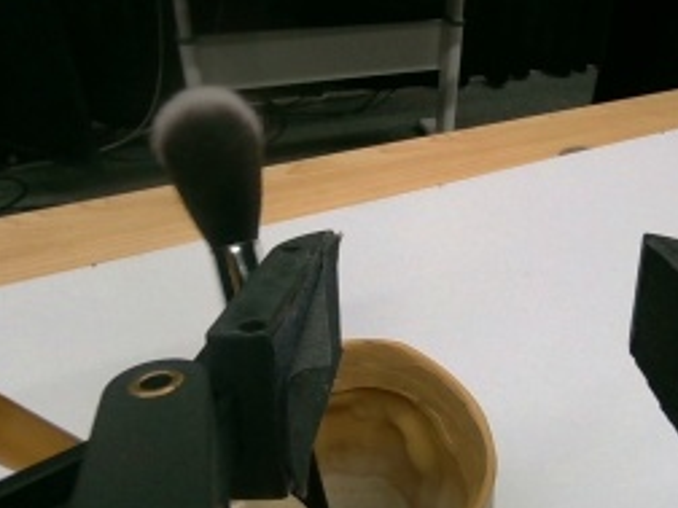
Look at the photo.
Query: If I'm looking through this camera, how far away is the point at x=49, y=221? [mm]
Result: Roughly 378 mm from the viewpoint.
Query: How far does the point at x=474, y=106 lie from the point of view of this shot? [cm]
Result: The depth is 214.6 cm.
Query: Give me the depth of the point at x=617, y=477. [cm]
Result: 20.4 cm from the camera.
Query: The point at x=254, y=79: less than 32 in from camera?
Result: No.
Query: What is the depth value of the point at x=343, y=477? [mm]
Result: Estimated at 196 mm.
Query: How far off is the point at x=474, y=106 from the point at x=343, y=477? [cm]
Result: Straight line: 211.2 cm.
